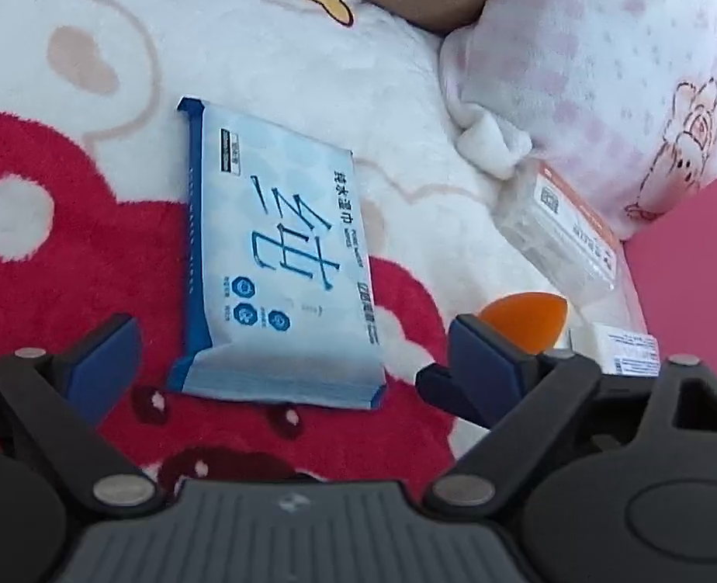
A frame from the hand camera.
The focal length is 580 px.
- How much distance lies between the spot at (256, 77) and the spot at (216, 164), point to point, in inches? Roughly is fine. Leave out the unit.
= 3
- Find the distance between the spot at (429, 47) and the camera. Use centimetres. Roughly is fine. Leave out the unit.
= 37
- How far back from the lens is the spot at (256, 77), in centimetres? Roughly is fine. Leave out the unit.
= 26
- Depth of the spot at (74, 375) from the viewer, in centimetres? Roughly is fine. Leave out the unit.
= 10
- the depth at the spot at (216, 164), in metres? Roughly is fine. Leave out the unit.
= 0.20
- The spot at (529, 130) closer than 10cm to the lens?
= No
